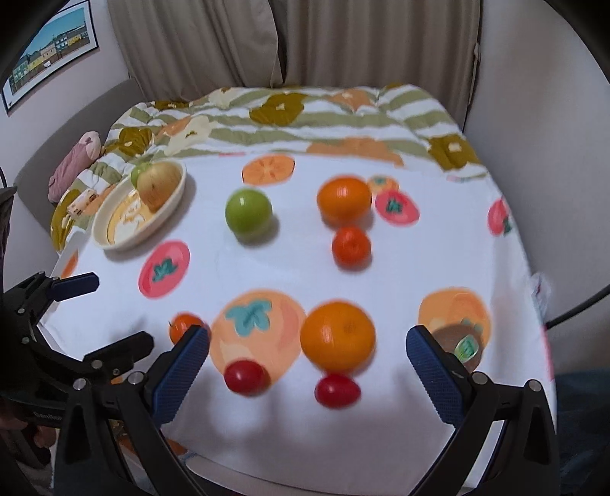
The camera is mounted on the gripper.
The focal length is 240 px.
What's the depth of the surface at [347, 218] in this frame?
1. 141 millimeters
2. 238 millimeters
2
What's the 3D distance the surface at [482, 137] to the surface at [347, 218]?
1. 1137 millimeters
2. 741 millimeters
1
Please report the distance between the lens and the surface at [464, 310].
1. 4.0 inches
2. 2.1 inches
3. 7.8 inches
3
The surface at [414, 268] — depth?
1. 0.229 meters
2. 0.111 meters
1
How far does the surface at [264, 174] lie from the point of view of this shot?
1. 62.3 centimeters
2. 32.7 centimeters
2
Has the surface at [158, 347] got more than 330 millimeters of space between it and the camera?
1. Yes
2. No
2
